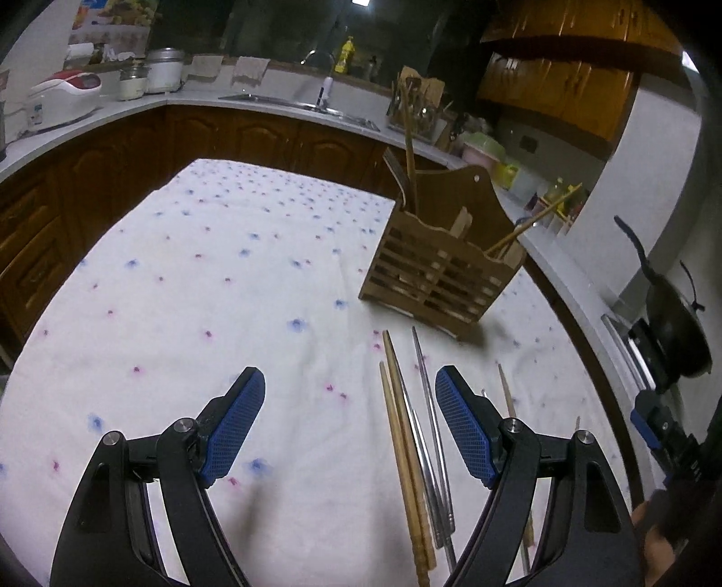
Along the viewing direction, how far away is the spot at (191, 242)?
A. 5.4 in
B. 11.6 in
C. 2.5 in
B. 11.6 in
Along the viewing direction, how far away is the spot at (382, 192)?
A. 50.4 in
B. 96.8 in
A. 50.4 in
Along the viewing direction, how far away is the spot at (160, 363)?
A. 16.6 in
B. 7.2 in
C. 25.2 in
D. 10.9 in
B. 7.2 in
